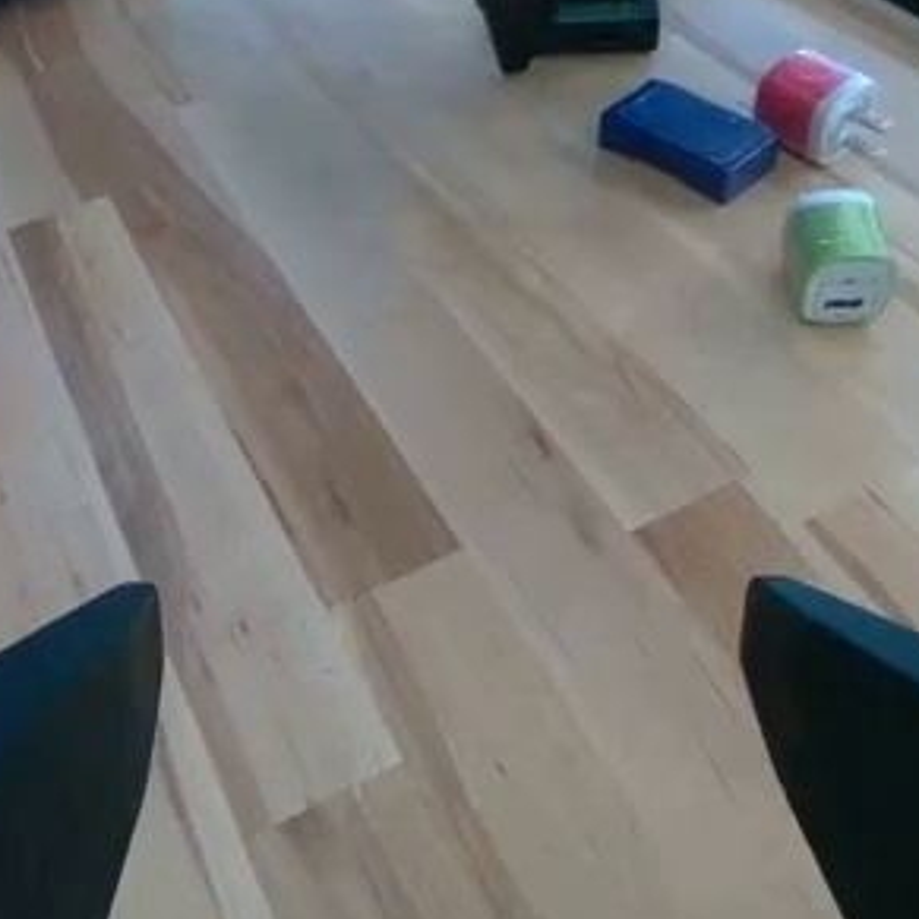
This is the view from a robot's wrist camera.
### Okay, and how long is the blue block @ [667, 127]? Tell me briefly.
Around 2.5 inches long.

